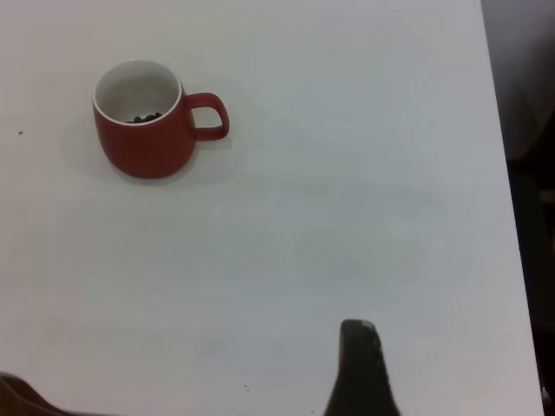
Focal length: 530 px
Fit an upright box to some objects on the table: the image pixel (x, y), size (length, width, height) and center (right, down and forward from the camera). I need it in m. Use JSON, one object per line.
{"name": "red mug", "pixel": [140, 126], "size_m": [0.111, 0.087, 0.086], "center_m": [-0.112, -0.078, 0.510]}

